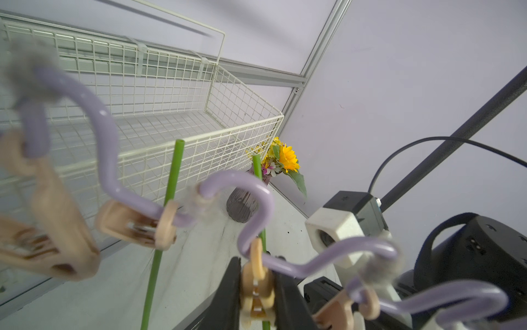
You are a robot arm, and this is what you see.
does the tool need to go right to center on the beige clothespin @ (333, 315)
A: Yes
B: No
A
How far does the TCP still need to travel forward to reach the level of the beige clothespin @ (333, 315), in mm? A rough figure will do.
10 mm
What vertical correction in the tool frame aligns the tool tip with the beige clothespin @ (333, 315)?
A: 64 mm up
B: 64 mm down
B
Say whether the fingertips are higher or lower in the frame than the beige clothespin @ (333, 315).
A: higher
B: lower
A
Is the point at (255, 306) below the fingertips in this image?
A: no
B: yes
B
